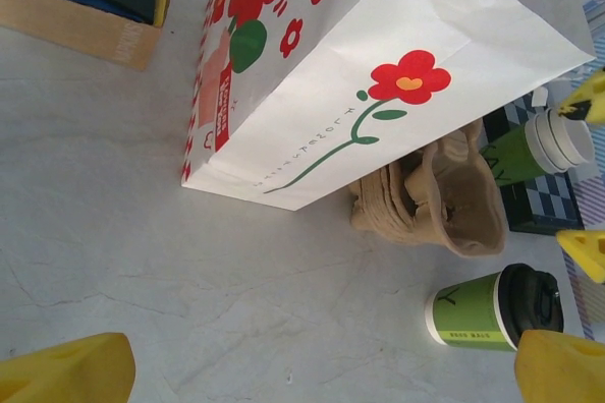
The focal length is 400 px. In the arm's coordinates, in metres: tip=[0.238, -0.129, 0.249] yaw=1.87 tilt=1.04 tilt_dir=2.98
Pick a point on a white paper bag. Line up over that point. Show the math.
White paper bag: pixel (342, 62)
Going straight down, the gripper lands at: (107, 374)
Gap right in the picture ≈ 0.037 m
Gap up in the picture ≈ 0.134 m
Picture right, in the arm's axes = (cos(yaw), sin(yaw)) = (cos(1.87), sin(1.87)) = (-0.295, 0.956)
Picture up, in the arm's axes = (-sin(yaw), cos(yaw)) = (-0.956, -0.295)
Move = gap right × picture right + gap up × picture up = 0.037 × (-0.295, 0.956) + 0.134 × (-0.956, -0.295) = (-0.139, -0.004) m
Goal = tip + move = (0.238, -0.129) + (-0.139, -0.004) = (0.099, -0.133) m
Length of the move = √((-0.139)² + (-0.004)²) = 0.139 m
Lined up already (within 0.02 m)? 0.139 ≥ 0.02, so no
